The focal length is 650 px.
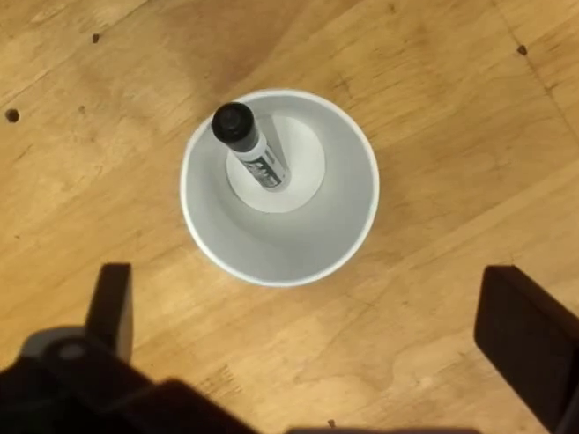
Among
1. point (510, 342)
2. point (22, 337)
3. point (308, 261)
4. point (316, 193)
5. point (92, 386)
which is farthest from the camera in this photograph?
point (22, 337)

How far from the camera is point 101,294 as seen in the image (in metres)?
0.14

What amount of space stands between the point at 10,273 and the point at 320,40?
0.857ft

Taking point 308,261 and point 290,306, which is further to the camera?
point 290,306

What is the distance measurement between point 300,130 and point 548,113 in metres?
0.15

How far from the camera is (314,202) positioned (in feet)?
1.33

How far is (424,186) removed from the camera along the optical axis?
426 mm

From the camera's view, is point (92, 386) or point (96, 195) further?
point (96, 195)

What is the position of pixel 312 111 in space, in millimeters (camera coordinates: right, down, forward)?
(10, -50, 310)

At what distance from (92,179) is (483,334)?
311mm

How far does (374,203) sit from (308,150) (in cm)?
10.7

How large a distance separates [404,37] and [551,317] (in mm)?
296

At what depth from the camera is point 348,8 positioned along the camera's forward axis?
15.85 inches

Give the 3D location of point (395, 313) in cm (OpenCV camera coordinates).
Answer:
(6.7, 6.3, 44.2)

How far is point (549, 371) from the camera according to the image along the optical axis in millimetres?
141

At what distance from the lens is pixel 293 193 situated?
41.3 cm

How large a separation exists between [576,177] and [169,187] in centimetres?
25.1

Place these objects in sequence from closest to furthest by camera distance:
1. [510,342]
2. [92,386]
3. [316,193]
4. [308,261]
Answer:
1. [92,386]
2. [510,342]
3. [308,261]
4. [316,193]

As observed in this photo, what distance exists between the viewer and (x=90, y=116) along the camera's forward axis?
41.0cm

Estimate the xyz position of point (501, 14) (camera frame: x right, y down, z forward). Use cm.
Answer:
(12.3, -12.1, 40.6)

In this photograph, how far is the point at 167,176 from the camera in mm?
420

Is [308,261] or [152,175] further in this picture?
[152,175]

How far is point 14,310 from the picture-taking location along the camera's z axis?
435 mm
